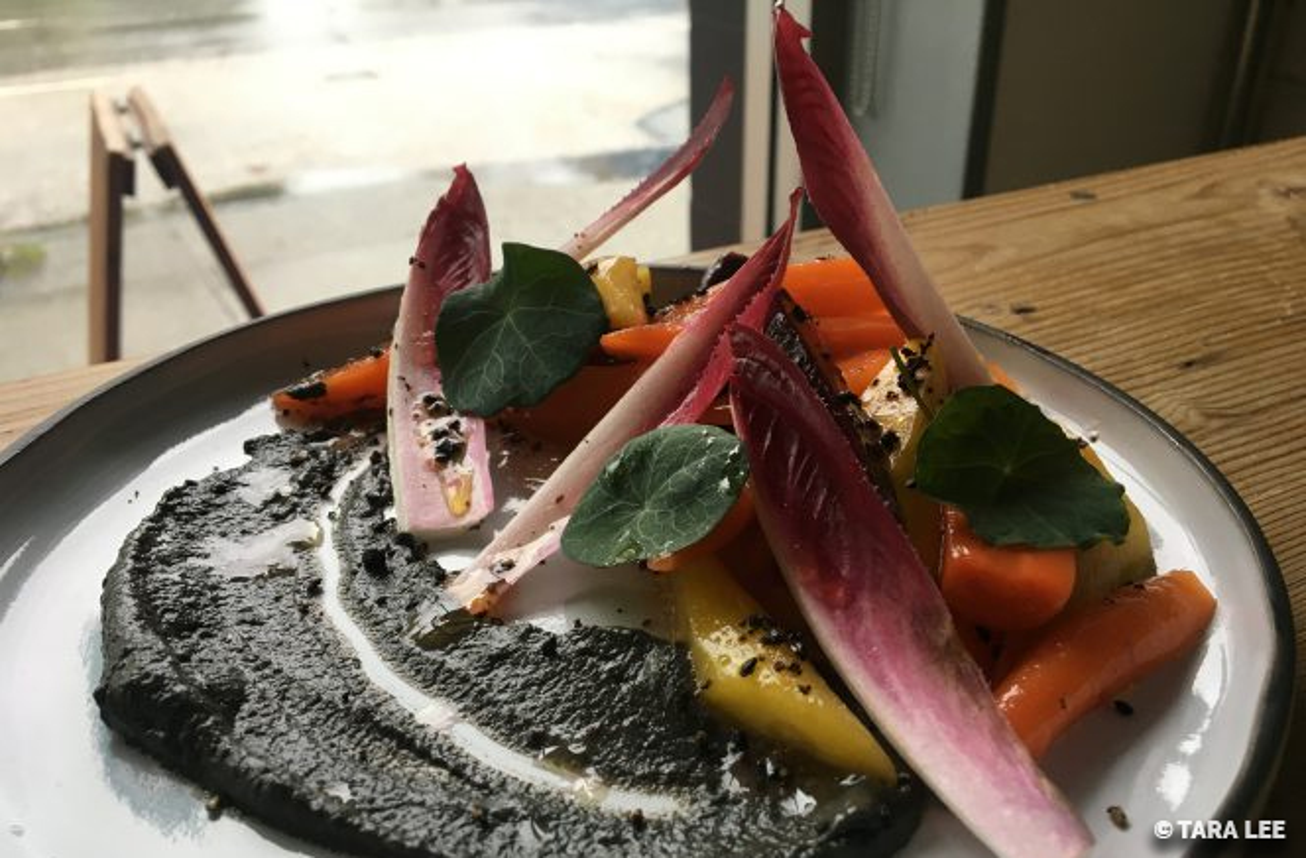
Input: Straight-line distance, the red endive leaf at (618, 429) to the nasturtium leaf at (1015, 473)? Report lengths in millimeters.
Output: 80 millimetres
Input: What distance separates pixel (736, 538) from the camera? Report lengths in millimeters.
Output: 360 millimetres
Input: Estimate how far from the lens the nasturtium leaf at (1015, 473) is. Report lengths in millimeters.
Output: 346 millimetres
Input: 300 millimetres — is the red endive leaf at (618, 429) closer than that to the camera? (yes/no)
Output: no
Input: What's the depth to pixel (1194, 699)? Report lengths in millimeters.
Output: 331 millimetres
